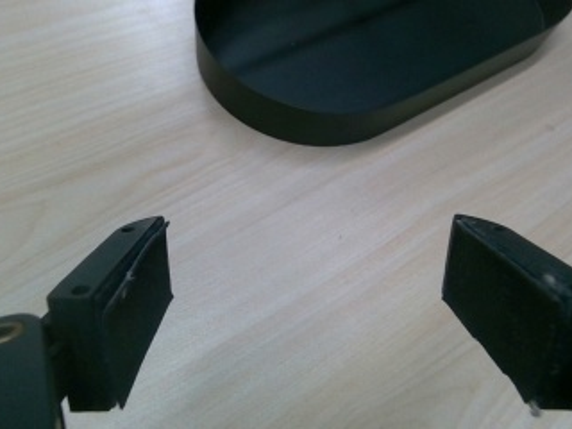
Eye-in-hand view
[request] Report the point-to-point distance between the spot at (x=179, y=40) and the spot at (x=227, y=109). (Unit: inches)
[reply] approximately 2.7 inches
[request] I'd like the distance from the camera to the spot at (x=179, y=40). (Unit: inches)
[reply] approximately 9.9 inches
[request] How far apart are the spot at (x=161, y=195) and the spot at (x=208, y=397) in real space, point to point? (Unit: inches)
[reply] approximately 3.9 inches
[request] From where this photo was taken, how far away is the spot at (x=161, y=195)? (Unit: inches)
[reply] approximately 7.8 inches
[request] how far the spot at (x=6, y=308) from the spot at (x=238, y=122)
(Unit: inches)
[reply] approximately 5.9 inches
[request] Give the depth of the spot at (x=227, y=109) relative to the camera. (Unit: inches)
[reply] approximately 9.0 inches
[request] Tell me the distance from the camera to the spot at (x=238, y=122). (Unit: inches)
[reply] approximately 9.0 inches
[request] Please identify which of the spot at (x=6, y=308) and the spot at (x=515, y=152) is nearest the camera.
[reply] the spot at (x=6, y=308)
